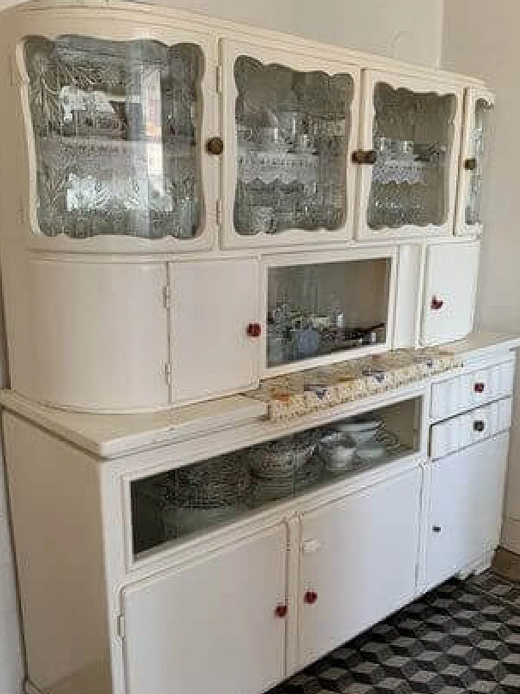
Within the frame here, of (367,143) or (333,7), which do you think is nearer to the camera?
(367,143)

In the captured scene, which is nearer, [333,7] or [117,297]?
[117,297]

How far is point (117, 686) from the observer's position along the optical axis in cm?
153

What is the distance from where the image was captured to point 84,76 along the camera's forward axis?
152cm

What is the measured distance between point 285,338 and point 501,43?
4.66ft

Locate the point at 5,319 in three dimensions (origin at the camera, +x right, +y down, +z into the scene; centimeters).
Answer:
(-60, -7, 174)

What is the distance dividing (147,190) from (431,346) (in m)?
1.12

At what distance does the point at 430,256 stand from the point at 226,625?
124 cm

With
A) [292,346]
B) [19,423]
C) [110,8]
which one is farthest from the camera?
[292,346]

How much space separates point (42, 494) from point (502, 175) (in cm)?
194

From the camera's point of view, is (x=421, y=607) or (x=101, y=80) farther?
(x=421, y=607)

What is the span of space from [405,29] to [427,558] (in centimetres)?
184

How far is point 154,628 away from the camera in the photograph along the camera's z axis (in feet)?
5.13

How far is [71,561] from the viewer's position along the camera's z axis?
1601 mm

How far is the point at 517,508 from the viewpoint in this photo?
2737 millimetres

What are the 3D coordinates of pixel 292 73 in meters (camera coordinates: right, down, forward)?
(0.08, -0.67, 1.82)

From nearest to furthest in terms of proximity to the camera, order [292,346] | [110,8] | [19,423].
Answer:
1. [110,8]
2. [19,423]
3. [292,346]

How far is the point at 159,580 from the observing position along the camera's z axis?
155 centimetres

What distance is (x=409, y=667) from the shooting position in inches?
81.3

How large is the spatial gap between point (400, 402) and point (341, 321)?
304 millimetres

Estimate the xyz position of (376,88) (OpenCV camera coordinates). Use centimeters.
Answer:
(32, -70, 198)

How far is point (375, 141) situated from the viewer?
206 centimetres

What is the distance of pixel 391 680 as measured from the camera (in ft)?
6.60
